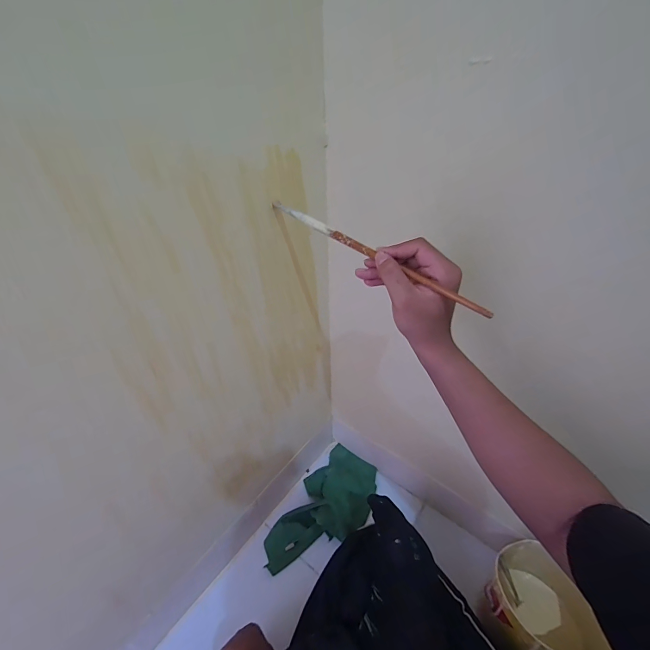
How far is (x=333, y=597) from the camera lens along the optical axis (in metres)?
0.51

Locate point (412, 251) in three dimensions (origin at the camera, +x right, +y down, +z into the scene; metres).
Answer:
(0.089, -0.074, 0.331)

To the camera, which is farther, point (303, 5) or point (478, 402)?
point (303, 5)

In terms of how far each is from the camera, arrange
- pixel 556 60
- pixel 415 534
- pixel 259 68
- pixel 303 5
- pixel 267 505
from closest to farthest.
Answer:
pixel 556 60, pixel 303 5, pixel 259 68, pixel 415 534, pixel 267 505

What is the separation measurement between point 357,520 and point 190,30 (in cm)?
88.1

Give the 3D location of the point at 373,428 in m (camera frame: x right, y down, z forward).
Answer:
(0.109, 0.235, 0.737)

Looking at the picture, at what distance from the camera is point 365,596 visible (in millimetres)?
486

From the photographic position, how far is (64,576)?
19.95 inches

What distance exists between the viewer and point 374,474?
787 mm

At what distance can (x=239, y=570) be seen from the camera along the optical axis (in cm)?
64.3

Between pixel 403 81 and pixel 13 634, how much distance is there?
854 millimetres

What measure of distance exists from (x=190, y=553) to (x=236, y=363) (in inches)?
13.97

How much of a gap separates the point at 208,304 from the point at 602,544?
47.2 cm

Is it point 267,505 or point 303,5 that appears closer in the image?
point 303,5

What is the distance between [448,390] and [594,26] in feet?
1.09

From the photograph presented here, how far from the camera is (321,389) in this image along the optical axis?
2.396 ft

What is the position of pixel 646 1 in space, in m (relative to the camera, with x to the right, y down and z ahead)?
(0.210, -0.211, 0.213)

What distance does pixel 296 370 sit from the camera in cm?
62.9

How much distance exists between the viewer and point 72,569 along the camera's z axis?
0.52m

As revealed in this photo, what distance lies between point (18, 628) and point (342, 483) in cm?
55.8

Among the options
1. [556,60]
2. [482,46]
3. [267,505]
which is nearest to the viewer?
[556,60]

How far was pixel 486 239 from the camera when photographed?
412 mm
